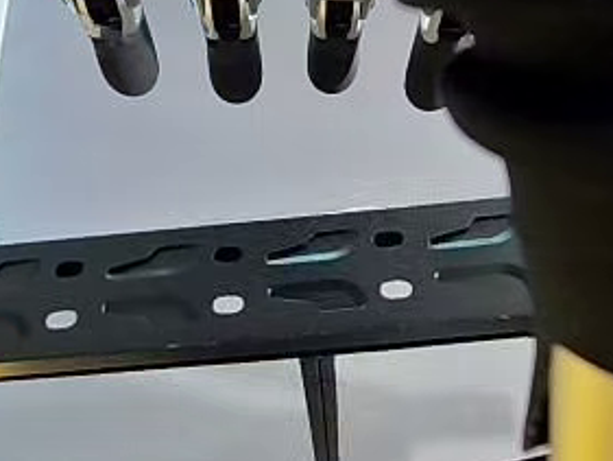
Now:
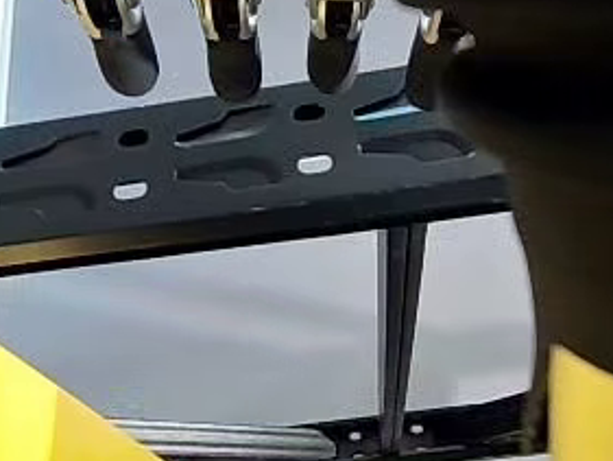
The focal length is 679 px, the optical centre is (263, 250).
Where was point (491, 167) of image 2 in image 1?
[383, 314]
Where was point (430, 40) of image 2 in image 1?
on the gripper
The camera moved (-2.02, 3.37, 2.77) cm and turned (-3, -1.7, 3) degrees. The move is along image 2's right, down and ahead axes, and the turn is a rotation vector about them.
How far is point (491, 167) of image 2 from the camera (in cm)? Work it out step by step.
Same point in image 1: (383, 314)
Lens distortion: small
Corrected for the turn = (383, 314) rotated by (3, 1.7, -3) degrees = (406, 272)
Disparity in y = 272 − 167 = 105 px
Pixels from centre = 272 − 250 = 22 px
Depth = (focal length × move down − pixels from centre × move ahead) ÷ disparity = (679 × 3.37 − 22 × 2.77) ÷ 105 = (2288.23 − 60.94) ÷ 105 = 2227.29 ÷ 105 = 21.2 cm
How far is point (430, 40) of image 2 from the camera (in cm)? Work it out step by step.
Same point in image 1: it moves with the camera, so can't triangulate
Depth ≈ 16.2 cm
